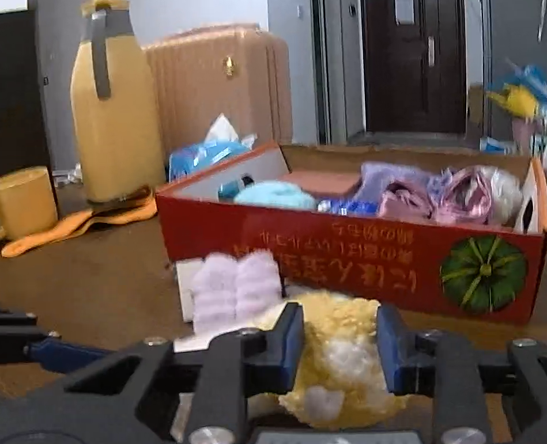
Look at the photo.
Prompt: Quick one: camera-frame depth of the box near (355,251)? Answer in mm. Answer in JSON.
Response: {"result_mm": 289}

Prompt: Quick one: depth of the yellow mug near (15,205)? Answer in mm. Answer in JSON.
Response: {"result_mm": 498}

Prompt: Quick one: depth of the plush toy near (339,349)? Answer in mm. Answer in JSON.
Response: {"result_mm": 130}

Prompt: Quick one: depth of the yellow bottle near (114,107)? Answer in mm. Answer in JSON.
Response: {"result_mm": 577}

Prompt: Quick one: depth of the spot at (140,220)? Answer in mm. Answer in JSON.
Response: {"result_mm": 528}

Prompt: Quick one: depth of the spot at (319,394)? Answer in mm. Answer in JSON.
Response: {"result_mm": 133}

